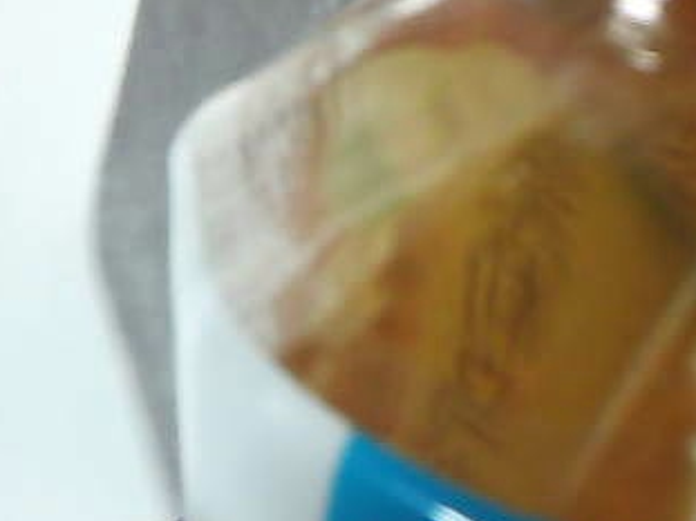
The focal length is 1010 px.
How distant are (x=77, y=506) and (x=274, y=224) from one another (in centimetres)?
57.6

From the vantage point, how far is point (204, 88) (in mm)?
617

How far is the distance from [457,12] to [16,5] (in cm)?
40.6

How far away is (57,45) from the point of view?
68.1 cm

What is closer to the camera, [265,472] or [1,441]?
[265,472]

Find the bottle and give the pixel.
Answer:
(596,410)

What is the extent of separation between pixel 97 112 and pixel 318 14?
29.5 centimetres

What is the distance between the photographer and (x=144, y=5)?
697 millimetres

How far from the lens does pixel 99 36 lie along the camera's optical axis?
2.264ft

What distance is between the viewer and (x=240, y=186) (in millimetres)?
325

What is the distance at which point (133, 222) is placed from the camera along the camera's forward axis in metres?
0.755

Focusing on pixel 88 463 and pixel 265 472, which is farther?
pixel 88 463

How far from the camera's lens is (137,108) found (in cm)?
73.0

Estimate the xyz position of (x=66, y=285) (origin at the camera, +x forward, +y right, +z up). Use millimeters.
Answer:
(833, -223, -20)

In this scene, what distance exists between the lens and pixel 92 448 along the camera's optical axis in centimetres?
82.1

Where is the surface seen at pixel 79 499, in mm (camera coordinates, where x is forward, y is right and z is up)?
(816, -210, -189)
